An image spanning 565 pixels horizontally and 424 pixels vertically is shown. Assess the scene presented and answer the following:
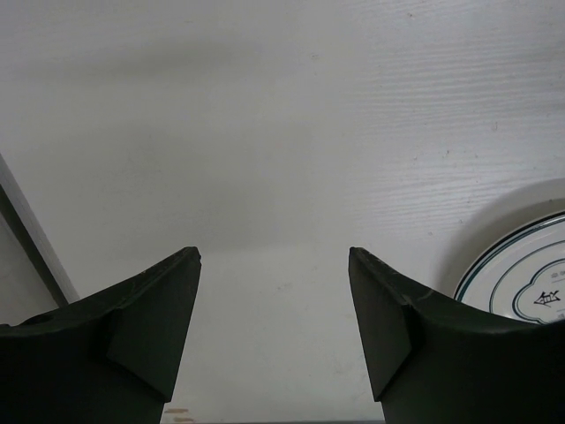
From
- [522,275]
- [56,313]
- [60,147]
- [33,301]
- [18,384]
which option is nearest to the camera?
[18,384]

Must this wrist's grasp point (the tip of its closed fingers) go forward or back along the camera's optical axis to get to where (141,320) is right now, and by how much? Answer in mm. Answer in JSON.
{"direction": "back", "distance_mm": 58}

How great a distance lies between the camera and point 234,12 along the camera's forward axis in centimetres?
21.0

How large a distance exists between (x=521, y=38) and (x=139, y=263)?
0.330m

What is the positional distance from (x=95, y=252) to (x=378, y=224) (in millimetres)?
247

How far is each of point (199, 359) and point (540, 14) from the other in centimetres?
40.1

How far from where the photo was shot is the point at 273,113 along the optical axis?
239mm

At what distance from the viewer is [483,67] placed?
0.711 feet

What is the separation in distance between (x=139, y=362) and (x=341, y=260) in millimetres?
223

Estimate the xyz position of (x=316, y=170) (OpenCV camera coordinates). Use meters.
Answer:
(0.023, -0.035, 0.257)

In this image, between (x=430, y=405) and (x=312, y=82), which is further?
(x=312, y=82)

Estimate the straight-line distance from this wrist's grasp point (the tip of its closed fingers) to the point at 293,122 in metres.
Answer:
0.123

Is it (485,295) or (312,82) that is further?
(485,295)

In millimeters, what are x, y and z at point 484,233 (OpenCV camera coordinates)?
(160, 13, 274)

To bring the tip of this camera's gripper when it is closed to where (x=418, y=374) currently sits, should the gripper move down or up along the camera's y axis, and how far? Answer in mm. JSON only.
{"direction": "down", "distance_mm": 17}

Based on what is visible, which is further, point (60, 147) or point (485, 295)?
point (485, 295)

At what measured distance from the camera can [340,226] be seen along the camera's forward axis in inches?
10.99

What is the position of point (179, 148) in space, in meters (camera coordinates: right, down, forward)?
(-0.078, -0.050, 0.255)

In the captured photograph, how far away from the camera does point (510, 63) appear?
0.214 m

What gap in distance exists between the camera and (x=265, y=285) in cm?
31.4

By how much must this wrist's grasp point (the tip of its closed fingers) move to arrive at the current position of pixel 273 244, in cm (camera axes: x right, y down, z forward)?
(-0.4, 0.7, 14.2)

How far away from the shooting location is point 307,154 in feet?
0.824

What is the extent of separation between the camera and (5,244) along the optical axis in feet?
1.130

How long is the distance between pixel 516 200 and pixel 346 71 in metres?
0.162

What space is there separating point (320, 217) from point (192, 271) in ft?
0.501

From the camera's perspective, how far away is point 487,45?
0.691 feet

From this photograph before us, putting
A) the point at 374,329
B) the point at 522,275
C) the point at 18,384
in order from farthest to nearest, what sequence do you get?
the point at 522,275 → the point at 374,329 → the point at 18,384
